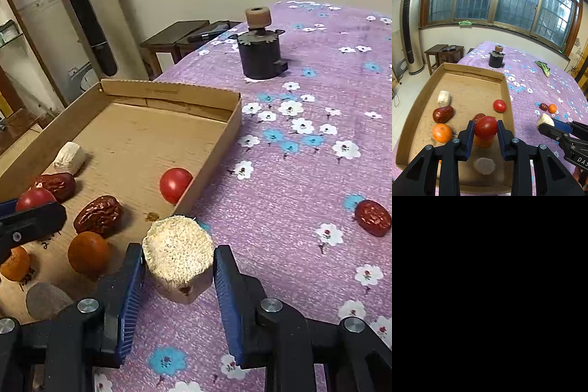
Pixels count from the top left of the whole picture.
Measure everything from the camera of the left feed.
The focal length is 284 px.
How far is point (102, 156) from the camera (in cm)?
30.6
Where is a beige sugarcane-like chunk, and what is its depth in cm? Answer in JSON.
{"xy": [179, 253], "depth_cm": 11.2}
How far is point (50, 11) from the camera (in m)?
1.63
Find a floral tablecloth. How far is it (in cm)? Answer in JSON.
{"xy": [331, 162], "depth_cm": 22.6}
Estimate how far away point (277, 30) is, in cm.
32.4
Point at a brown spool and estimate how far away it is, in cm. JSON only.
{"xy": [258, 19], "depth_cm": 30.7}
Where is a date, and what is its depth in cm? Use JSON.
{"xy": [373, 218], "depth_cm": 16.3}
